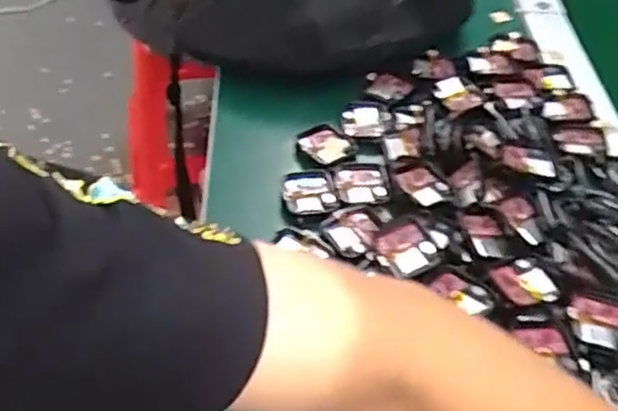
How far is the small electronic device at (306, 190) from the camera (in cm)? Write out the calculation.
Edges: (280, 194), (336, 194)
Physical size ≈ 4.1 cm
Size in pixels = 336 - 280 = 56 px
Focal length ≈ 680 px
Distance = focal length × physical size / size in pixels = 680 × 4.1 / 56 = 49.8 cm
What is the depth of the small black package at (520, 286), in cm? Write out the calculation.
Edges: (492, 283), (555, 283)
Physical size ≈ 4.0 cm
Size in pixels = 555 - 492 = 63 px
Distance = focal length × physical size / size in pixels = 680 × 4.0 / 63 = 43.2 cm
